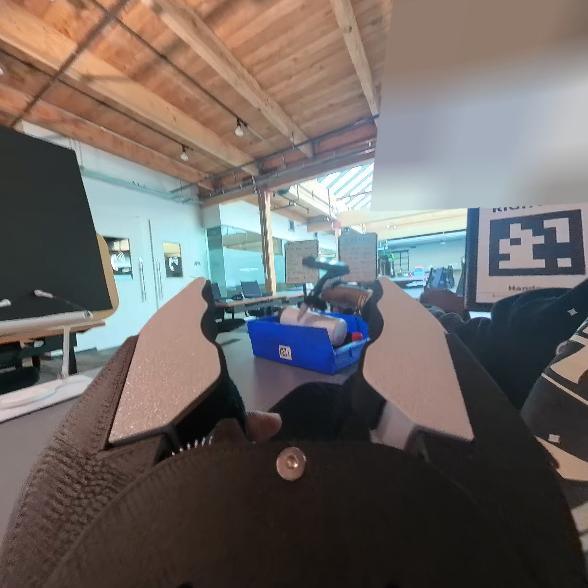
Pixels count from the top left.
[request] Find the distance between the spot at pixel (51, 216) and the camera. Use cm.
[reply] 55
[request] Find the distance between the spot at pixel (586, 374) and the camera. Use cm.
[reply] 18
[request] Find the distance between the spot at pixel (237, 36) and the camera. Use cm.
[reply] 251
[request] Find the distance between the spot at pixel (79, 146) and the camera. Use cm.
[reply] 382
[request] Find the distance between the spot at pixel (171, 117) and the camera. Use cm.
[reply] 337
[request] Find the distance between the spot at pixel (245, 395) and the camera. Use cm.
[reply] 45
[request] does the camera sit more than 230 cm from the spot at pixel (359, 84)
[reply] Yes
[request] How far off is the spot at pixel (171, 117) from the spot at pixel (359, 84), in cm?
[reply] 255
